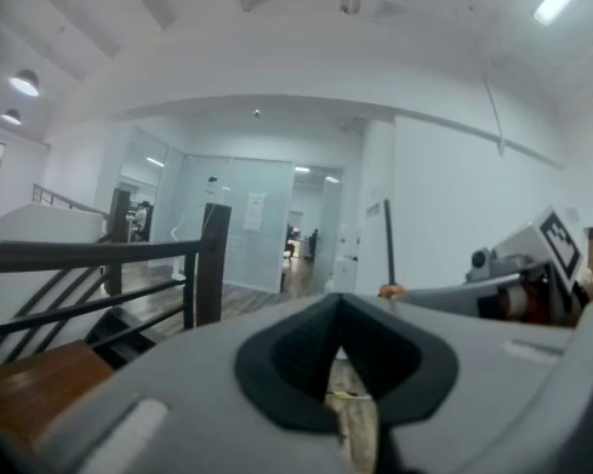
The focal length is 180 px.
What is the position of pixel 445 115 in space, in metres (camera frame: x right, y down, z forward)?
(1.191, -0.971, 0.967)

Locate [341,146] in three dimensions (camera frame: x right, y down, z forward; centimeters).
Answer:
(86.1, -182.4, 329.1)

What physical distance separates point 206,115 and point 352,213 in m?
4.115

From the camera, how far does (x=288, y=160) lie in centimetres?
347.1

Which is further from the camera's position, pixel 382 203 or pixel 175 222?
pixel 175 222

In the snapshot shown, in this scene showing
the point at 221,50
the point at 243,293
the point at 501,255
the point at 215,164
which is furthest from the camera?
the point at 215,164

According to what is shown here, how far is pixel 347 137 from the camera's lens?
326.0cm

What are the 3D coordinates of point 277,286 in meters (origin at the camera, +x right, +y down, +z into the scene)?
(-0.382, 0.956, 3.583)

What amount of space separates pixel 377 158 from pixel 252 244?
9.014 ft

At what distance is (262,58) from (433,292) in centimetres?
208.2

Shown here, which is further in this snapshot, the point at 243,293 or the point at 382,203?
the point at 243,293

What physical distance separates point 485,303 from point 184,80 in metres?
2.506

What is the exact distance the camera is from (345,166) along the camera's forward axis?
329.4cm

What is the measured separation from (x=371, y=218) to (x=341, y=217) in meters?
1.427

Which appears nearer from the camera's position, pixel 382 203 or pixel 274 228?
pixel 382 203

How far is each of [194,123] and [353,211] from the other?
14.138ft

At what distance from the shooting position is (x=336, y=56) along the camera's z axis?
44.12 inches

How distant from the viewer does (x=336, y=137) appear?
329.8 centimetres

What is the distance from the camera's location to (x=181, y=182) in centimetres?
390.5

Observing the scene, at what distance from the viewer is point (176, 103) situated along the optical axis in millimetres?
1490

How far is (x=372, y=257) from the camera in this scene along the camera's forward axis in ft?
5.763

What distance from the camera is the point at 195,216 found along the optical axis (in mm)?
3816

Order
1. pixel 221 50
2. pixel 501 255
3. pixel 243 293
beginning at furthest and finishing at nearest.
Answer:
1. pixel 243 293
2. pixel 221 50
3. pixel 501 255
